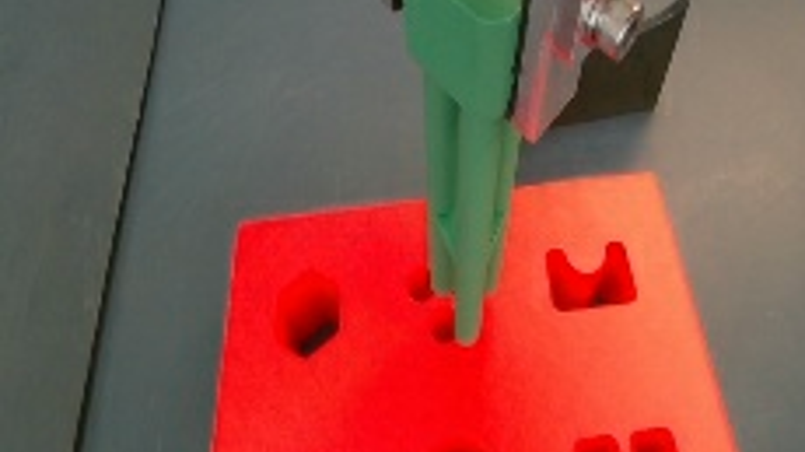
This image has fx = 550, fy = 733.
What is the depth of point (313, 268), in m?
0.285
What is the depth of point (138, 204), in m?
0.367
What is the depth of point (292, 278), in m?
0.283
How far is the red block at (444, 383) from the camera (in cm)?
25.7
